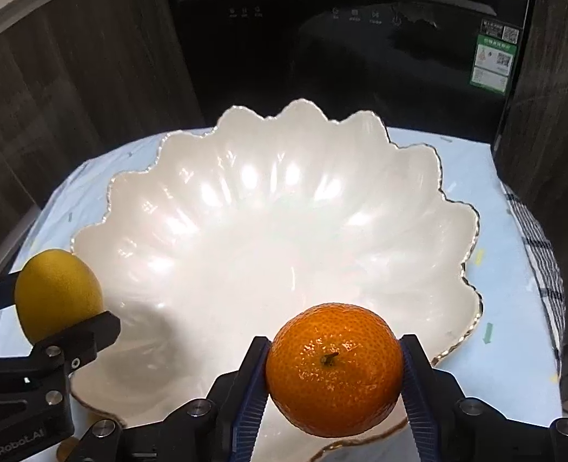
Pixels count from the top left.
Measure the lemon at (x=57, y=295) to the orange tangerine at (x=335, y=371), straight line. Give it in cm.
About 13.4 cm
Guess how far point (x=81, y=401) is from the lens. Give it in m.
About 0.147 m
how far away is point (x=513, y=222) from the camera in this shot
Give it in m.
About 0.233 m
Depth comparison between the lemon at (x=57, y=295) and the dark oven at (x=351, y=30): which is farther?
The dark oven
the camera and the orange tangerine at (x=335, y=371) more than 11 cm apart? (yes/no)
No
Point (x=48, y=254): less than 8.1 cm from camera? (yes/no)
No
